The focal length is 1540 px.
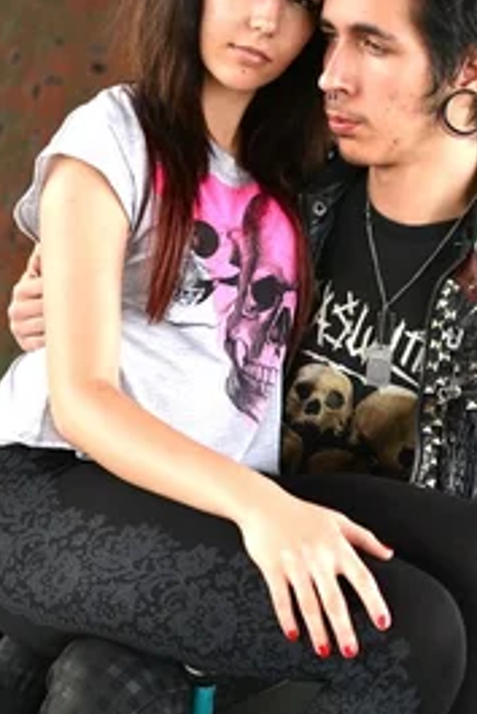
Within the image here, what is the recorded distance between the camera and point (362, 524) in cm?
179

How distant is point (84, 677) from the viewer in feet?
5.44

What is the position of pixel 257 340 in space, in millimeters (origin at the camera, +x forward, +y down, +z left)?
(1938, -20, -24)

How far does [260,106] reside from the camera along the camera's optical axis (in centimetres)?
205

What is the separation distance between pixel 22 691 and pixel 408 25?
91 centimetres

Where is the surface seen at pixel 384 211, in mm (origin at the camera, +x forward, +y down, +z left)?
(2029, -188, -190)

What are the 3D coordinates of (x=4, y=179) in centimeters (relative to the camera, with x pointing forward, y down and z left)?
(387, -44, 58)

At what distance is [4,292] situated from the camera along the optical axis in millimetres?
3701

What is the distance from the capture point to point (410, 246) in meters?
2.00

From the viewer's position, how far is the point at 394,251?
200 cm

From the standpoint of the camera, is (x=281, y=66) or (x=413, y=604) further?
(x=281, y=66)

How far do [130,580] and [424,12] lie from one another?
2.48 ft

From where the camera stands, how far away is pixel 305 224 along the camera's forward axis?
2037mm

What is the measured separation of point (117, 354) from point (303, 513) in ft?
1.04

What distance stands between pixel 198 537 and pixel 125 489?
119 mm

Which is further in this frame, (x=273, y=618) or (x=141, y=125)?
(x=141, y=125)

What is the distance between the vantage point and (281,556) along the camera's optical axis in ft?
5.14

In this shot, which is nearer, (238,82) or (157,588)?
(157,588)

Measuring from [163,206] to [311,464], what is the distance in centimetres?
41

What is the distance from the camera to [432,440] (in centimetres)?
196

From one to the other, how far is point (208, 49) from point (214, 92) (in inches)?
3.3
